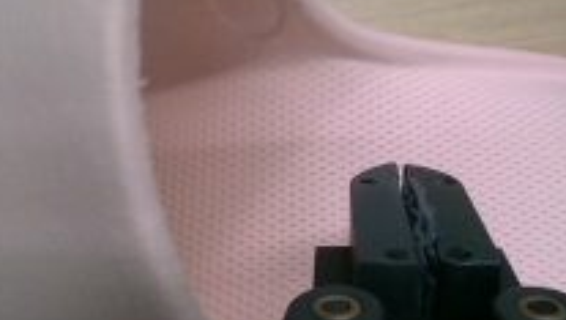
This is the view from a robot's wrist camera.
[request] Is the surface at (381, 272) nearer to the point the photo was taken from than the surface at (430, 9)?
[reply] yep
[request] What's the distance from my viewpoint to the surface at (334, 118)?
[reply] Looks like 136 mm.
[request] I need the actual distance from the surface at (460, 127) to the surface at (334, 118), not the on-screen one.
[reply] That's roughly 28 mm.
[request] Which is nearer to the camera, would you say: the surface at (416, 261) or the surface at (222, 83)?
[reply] Pretty sure it's the surface at (416, 261).
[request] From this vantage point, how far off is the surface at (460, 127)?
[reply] Somewhere near 131 mm.
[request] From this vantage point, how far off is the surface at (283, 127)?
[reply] It's roughly 137 mm from the lens.
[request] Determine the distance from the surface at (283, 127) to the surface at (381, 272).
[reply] 65 mm
